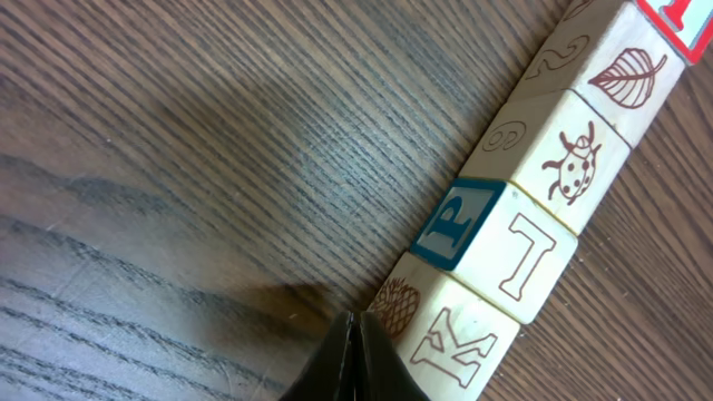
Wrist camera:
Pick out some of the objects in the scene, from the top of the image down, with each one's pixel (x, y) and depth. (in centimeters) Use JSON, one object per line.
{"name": "wooden alphabet block", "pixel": [607, 52], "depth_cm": 9.8}
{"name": "wooden alphabet block", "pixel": [553, 146], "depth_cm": 9.7}
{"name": "wooden alphabet block", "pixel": [491, 237], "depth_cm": 9.4}
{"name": "wooden alphabet block", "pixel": [450, 340], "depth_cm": 9.3}

